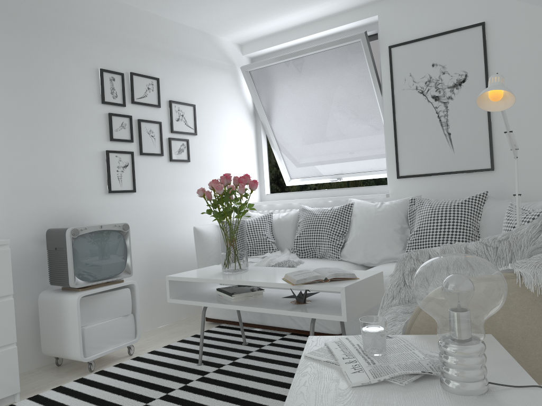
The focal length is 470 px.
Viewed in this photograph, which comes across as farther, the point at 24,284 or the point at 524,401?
the point at 24,284

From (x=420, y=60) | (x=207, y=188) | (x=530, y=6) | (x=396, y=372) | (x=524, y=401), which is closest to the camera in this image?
(x=524, y=401)

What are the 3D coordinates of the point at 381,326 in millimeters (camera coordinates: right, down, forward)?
(269, 302, 1143)

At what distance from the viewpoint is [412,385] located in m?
1.00

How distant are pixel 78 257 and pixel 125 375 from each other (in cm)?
72

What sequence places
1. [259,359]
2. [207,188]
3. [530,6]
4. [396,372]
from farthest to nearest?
[207,188]
[530,6]
[259,359]
[396,372]

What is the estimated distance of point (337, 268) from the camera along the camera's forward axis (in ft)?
8.17

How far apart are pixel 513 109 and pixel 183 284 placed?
8.39ft

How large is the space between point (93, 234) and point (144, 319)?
3.30ft

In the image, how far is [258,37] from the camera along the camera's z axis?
14.7ft

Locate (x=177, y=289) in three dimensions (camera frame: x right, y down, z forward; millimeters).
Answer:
(-578, 533, 2889)

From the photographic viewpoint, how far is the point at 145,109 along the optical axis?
3.64 meters

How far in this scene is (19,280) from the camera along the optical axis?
281cm

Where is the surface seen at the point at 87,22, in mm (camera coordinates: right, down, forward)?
(-1281, -1259, 3268)

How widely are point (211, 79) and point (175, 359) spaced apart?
2.53m

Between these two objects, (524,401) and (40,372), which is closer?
(524,401)

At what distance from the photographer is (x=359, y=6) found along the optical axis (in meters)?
3.89

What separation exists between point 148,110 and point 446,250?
2577 mm

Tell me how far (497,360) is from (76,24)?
322 centimetres

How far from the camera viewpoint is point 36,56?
117 inches

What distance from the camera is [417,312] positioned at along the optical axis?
4.57 feet

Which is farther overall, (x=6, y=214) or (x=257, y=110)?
(x=257, y=110)

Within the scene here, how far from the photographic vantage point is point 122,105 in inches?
136
